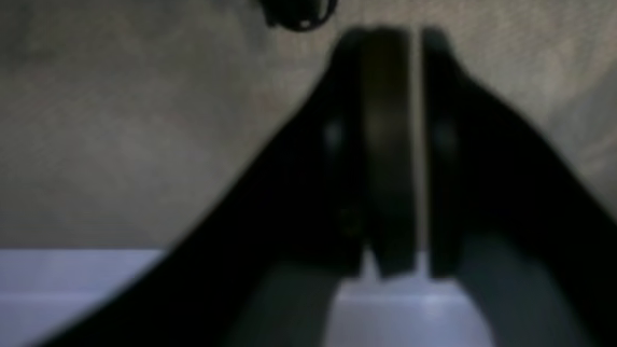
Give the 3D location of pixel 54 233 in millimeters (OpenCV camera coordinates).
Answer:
(-421, 96, 1108)

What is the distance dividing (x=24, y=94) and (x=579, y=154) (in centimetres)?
77.5

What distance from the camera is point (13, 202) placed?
1043 millimetres

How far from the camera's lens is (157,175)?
95.7 cm

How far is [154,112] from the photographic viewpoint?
85.3 cm

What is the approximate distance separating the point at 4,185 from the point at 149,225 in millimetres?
219

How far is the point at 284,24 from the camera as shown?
2.221 ft

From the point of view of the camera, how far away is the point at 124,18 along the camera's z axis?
735mm

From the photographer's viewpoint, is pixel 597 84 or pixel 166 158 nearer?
pixel 597 84

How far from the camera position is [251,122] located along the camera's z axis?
0.848 meters

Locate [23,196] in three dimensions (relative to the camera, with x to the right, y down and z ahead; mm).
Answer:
(-440, 31, 1030)

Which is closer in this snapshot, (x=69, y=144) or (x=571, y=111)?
(x=571, y=111)

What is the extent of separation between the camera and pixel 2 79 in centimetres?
83.4

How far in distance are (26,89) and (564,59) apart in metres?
0.703

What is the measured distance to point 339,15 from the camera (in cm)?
68.8

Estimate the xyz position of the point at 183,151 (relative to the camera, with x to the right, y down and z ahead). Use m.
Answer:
(-0.176, -0.035, 0.911)

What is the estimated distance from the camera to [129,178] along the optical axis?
0.972 m

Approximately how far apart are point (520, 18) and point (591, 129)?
229 mm

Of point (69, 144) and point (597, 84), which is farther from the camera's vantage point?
point (69, 144)

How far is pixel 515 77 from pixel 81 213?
2.408 ft

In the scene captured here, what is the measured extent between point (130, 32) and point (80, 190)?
0.345 m
